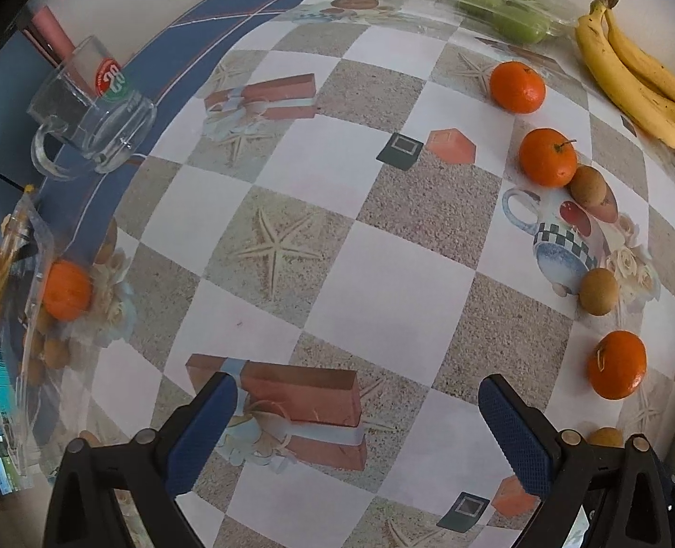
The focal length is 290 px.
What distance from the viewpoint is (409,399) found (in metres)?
0.123

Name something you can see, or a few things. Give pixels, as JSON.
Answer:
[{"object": "glass mug", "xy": [92, 116]}, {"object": "orange", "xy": [66, 289]}]

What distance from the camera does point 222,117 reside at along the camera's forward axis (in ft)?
0.596

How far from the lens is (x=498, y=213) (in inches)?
5.46

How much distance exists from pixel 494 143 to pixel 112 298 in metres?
0.273

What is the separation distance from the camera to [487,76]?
0.161 m

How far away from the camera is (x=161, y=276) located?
156mm

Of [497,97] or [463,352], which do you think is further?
[497,97]

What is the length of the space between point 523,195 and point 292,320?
0.478ft

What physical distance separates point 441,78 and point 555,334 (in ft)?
0.601

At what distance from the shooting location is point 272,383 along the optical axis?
13.2 cm

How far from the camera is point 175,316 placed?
14.9cm

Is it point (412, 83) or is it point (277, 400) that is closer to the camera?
point (277, 400)

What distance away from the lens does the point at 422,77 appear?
167 millimetres

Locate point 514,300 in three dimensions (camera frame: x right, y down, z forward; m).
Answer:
(0.089, 0.012, 0.127)

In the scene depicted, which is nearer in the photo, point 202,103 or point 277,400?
point 277,400

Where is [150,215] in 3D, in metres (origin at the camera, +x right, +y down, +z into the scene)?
(-0.130, -0.042, 0.170)

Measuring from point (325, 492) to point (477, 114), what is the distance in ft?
0.785
